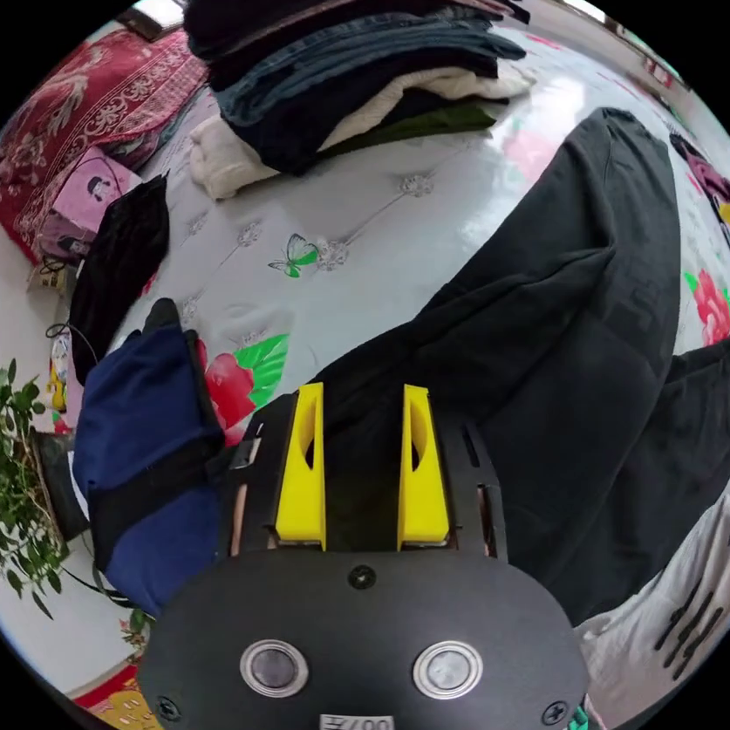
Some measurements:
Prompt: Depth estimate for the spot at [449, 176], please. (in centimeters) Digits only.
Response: 21.6

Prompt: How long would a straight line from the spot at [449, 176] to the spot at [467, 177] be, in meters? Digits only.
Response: 0.020

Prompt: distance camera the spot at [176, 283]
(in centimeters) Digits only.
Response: 27.3

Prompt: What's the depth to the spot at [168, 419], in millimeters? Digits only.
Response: 187

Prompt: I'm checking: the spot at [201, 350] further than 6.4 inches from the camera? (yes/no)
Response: yes

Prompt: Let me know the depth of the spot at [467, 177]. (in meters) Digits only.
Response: 0.212

